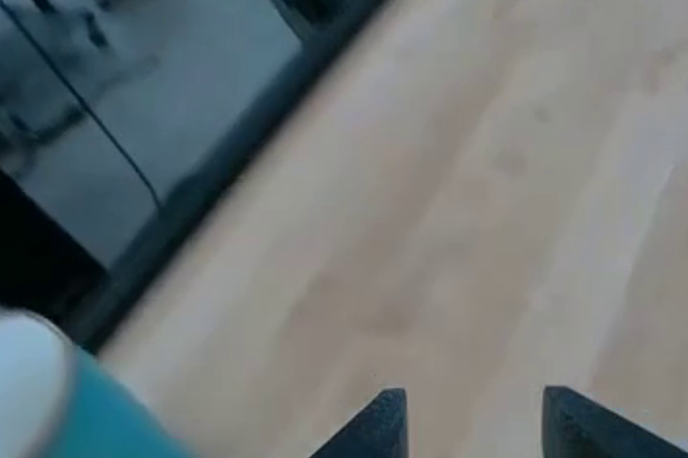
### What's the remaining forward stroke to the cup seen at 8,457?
~10.9 cm

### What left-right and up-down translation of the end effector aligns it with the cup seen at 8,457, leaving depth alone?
Left: 16.8 cm and down: 8.5 cm

